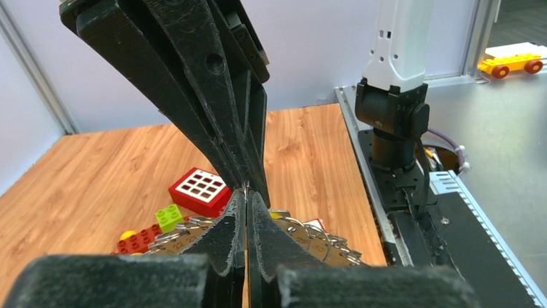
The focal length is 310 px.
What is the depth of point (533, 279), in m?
0.325
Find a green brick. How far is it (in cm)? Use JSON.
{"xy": [169, 217], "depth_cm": 43.2}
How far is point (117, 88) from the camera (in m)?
0.801
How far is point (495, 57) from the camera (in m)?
0.677
